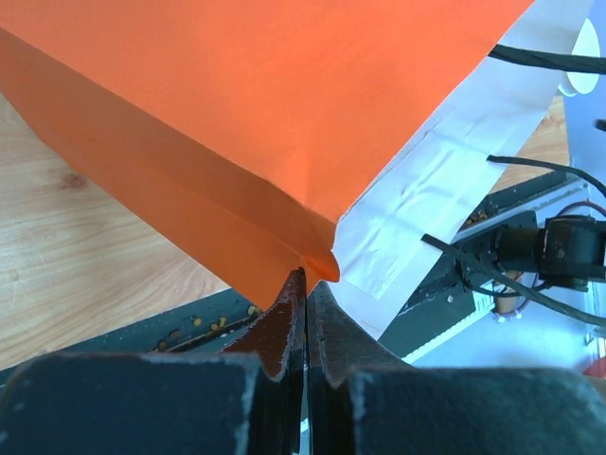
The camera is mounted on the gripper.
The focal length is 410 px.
(1) Looking at this photo, what's the depth of point (254, 44) (cm)? No need to be exact.
Solution: 12 cm
(2) Is it the case that point (458, 379) is closer to the camera than point (57, 273)? True or false?
Solution: true
(3) the depth at point (107, 427) (cm)? No need to be exact.
Solution: 3 cm
(4) Determine whether point (335, 172) is positioned at a distance of less than 13 cm from the camera. True or false?
Solution: true
(5) Give me the depth of point (188, 118). (Unit: cm) No need to be exact.
Solution: 11 cm
